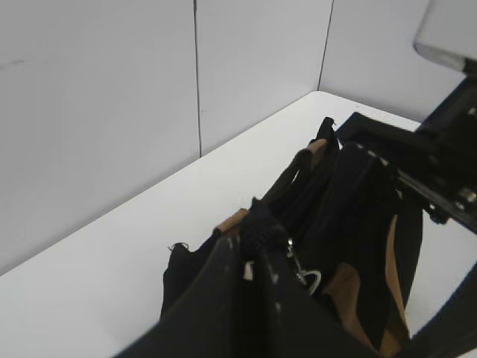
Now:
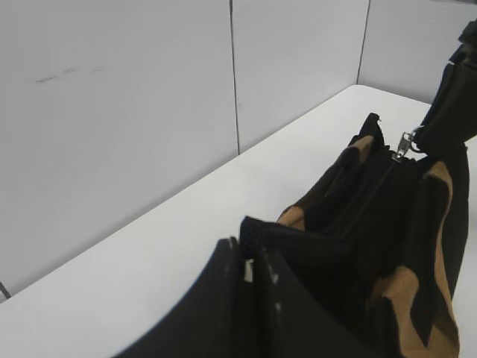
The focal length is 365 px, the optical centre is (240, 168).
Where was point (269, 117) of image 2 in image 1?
[232, 119]
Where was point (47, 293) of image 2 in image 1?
out of view
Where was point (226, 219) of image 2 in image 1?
[186, 222]
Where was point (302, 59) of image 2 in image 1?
[265, 62]
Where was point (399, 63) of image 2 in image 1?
[356, 71]
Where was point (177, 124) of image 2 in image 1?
[136, 123]
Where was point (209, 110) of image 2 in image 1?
[170, 110]
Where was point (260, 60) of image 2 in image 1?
[223, 62]
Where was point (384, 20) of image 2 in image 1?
[343, 29]
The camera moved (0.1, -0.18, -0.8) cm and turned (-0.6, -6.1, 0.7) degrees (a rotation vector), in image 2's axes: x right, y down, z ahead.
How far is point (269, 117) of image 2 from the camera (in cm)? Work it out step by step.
In image 1: (232, 119)
Lens distortion: small
Without the rotation = (232, 119) rotated by (0.6, 6.1, -0.7) degrees = (270, 115)
Disparity in y = 115 − 117 = -2 px, too small to triangulate
Estimated depth ≈ 67.2 cm
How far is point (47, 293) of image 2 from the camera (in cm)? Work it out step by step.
In image 1: out of view, so can't triangulate
Estimated depth ≈ 41.6 cm
